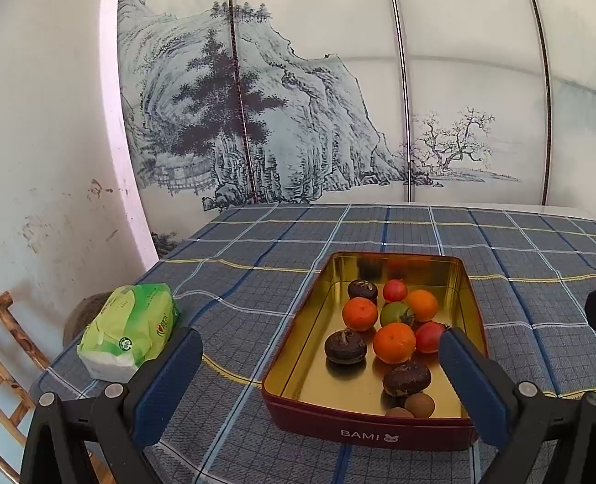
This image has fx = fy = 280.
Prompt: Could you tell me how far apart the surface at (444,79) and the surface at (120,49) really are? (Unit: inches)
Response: about 44.8 in

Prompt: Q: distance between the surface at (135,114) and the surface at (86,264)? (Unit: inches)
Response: about 22.3 in

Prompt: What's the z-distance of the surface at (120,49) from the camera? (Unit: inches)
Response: about 28.2 in

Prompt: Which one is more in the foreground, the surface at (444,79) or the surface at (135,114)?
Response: the surface at (444,79)

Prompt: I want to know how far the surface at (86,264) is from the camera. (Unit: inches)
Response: about 31.8 in

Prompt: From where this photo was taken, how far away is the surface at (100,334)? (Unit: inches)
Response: about 9.7 in

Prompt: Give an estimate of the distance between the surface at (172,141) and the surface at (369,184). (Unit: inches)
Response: about 26.7 in

